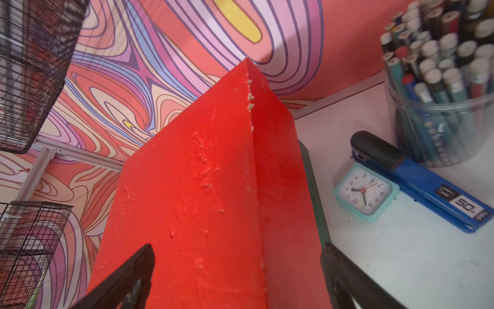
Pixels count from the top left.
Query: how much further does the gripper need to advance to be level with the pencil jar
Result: Projected onto the approach axis, the distance from the fingertips to the pencil jar comes to 0.097 m.
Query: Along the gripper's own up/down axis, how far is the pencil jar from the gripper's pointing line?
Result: The TCP, moving up or down in the tool frame to center on the pencil jar, needs to go 0.031 m up.
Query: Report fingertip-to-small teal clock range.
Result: The small teal clock lies roughly 0.237 m from the fingertips.
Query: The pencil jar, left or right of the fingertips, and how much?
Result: To be in line with the pencil jar, the fingertips should slide 0.196 m to the right.
